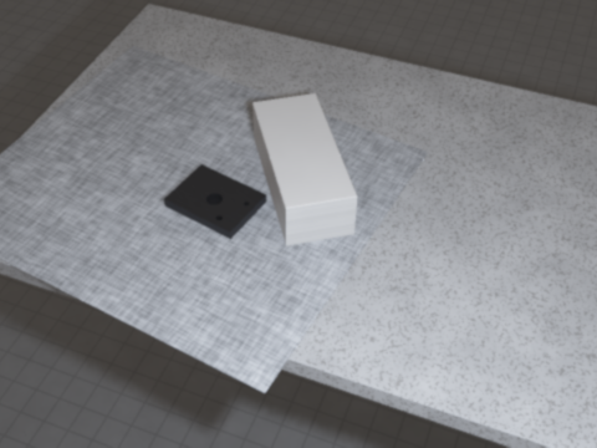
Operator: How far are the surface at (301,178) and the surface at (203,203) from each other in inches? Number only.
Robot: 5.3
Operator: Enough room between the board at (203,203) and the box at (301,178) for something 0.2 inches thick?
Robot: Yes.
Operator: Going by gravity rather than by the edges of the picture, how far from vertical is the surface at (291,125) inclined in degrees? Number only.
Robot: 90
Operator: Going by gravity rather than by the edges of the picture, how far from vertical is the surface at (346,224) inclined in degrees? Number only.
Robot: 0
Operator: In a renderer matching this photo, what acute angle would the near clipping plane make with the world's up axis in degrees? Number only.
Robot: 47
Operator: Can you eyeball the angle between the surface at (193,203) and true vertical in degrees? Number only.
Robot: 90
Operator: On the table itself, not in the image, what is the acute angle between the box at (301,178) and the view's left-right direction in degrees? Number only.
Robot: 77
